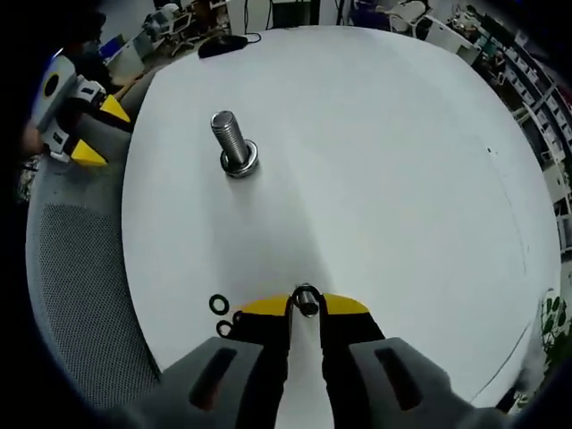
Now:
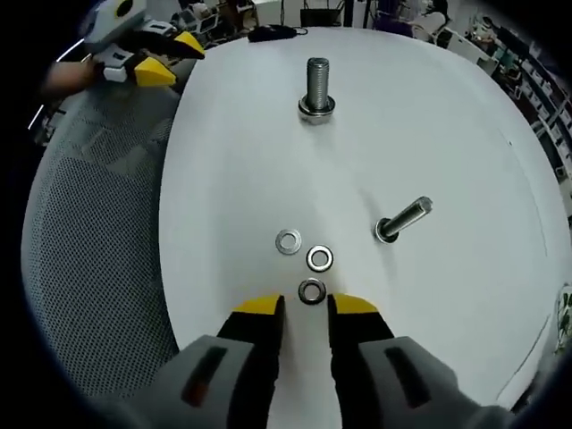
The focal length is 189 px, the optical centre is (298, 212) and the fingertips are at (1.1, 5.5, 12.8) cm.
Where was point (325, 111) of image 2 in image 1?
[245, 165]
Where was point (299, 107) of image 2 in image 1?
[221, 163]
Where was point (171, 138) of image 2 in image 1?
[124, 192]
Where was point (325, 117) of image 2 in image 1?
[249, 169]
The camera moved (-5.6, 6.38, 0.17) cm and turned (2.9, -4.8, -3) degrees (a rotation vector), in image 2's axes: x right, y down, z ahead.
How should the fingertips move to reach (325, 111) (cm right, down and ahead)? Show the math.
Match in image 1: (245, 165)
Lens distortion: too large to triangulate
Depth ≈ 16.3 cm
Right of the camera ≈ 2.7 cm
Down from the camera ≈ -9.9 cm
Offset = (right, down, depth) − fingertips = (2.7, -9.9, 16.3) − (1.1, 5.5, 12.8) = (1.6, -15.4, 3.5) cm
Between the fingers? no
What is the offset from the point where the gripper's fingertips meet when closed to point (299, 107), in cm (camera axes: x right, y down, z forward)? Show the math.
Match in image 1: (221, 163)
Lens distortion: too large to triangulate
Depth ≈ 16.9 cm
Right of the camera ≈ 0.2 cm
Down from the camera ≈ -10.6 cm
Offset = (right, down, depth) − fingertips = (0.2, -10.6, 16.9) − (1.1, 5.5, 12.8) = (-0.9, -16.1, 4.1) cm
Between the fingers? no
